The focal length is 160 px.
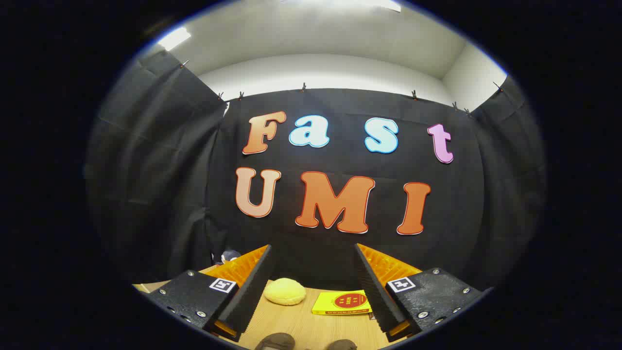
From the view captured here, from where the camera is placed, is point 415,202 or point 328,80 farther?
point 328,80

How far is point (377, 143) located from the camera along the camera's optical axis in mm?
831

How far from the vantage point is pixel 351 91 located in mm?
968

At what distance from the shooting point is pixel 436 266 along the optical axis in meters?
0.581

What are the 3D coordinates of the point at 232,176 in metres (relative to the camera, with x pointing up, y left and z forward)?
(0.040, 0.569, 0.987)

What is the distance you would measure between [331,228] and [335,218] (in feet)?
0.202

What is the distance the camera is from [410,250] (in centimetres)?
64.9

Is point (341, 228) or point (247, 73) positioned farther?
point (247, 73)

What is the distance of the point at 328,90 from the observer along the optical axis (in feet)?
3.295

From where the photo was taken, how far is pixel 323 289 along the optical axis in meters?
0.667

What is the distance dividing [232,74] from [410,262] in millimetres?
2640

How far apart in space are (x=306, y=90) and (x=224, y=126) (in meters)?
0.750

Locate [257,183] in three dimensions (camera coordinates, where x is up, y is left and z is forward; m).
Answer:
(-0.018, 0.349, 0.917)

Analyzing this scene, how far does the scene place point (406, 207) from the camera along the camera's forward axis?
714 millimetres

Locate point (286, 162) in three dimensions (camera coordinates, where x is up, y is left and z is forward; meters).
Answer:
(0.127, 0.167, 0.904)

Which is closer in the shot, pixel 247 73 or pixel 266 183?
pixel 266 183

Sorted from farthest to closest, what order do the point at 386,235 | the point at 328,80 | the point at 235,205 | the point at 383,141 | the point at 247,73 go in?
1. the point at 247,73
2. the point at 328,80
3. the point at 235,205
4. the point at 383,141
5. the point at 386,235

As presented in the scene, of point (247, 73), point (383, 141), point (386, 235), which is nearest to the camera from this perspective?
point (386, 235)

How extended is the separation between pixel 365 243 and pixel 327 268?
0.795ft

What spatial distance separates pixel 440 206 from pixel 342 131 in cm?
75.1

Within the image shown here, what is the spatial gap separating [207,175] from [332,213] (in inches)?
37.07

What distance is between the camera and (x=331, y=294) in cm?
52.6

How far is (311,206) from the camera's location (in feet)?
2.634
